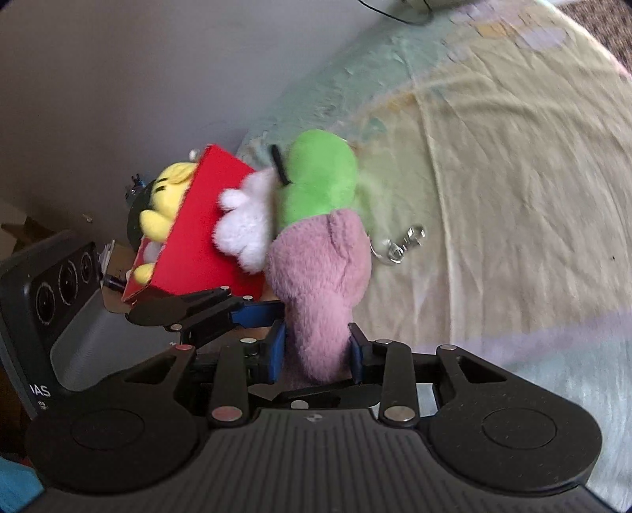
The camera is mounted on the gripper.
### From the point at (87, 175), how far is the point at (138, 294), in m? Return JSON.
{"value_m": 1.267}

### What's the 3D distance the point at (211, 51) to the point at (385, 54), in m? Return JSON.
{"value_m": 0.443}

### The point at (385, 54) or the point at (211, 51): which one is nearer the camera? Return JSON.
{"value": "point at (385, 54)"}

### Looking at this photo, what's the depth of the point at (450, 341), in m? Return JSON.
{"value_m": 0.158}

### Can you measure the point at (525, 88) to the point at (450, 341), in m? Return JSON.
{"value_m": 0.216}

